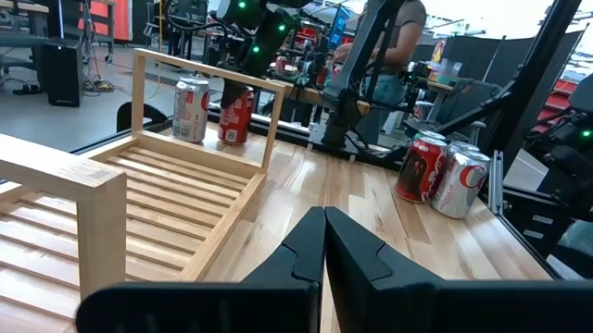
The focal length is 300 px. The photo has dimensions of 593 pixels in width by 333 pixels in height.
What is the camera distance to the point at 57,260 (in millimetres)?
276

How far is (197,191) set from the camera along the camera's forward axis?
1.456 feet

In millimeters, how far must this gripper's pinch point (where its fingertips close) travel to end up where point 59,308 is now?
253

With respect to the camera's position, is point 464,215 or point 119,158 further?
point 464,215

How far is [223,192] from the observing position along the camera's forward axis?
45.9cm

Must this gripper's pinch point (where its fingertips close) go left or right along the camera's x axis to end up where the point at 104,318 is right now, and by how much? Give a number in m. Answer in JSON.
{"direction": "left", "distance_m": 0.034}

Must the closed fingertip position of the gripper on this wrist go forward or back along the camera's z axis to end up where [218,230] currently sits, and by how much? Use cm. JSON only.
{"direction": "forward", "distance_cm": 24.0}

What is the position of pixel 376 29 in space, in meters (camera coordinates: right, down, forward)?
(0.174, -0.311, 0.664)

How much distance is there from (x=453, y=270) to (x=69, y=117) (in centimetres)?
337.2

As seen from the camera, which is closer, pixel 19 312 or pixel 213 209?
pixel 19 312

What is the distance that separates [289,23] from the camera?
1.805 ft

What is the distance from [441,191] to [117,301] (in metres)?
0.60

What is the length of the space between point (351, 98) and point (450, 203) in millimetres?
311

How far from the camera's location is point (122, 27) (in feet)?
17.39

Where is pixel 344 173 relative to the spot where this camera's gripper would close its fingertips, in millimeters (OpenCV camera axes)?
(89, -9, 541)

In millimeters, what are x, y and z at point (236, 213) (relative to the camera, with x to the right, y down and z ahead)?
(-80, 57, 389)

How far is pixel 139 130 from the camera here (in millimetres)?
537

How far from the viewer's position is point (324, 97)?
0.71 metres

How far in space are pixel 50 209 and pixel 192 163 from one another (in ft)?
0.73

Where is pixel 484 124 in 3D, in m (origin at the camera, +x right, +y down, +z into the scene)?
(0.433, -0.104, 0.695)

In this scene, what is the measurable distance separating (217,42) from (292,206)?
0.36 metres

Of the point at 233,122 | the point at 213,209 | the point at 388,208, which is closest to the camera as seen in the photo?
the point at 213,209

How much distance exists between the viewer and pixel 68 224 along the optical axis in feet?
1.05

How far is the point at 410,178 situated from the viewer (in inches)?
22.87

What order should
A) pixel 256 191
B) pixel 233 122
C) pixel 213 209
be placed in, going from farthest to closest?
pixel 233 122
pixel 256 191
pixel 213 209

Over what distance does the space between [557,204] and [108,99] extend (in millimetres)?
4039

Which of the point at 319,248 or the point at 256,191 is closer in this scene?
the point at 319,248
